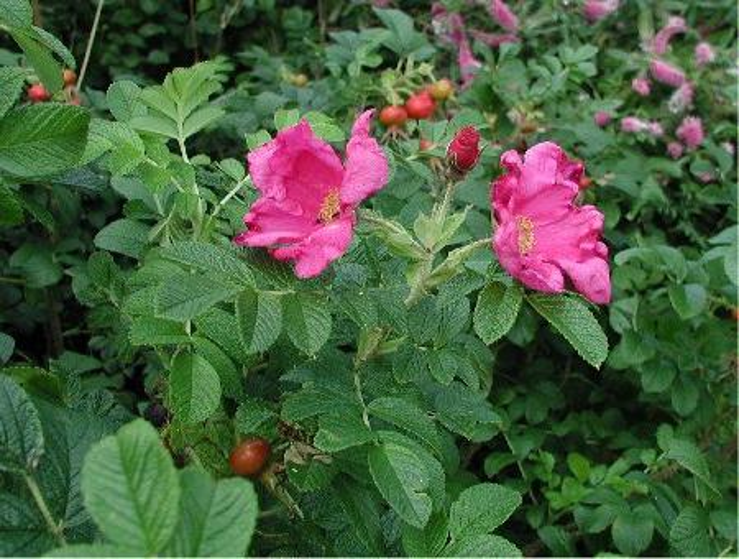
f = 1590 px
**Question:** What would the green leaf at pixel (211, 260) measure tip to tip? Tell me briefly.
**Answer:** Around 42 mm, longest side.

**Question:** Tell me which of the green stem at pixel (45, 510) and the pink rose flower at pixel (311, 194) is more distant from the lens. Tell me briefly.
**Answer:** The farther one is the pink rose flower.

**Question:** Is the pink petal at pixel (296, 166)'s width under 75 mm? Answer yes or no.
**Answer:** yes

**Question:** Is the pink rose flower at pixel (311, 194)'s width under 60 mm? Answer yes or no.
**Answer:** no

